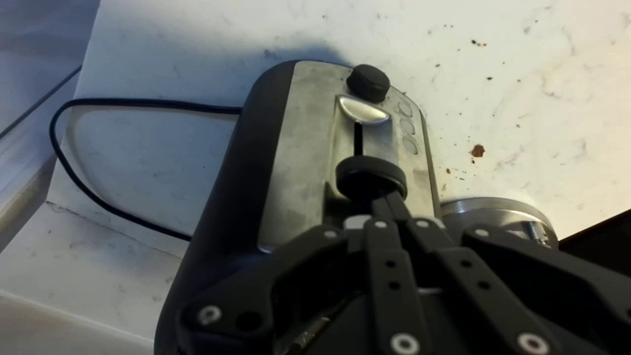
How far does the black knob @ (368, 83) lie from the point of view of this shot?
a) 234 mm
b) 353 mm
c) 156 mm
a)

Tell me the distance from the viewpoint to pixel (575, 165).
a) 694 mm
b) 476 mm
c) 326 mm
c)

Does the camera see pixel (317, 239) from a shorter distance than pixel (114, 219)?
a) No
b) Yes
b)

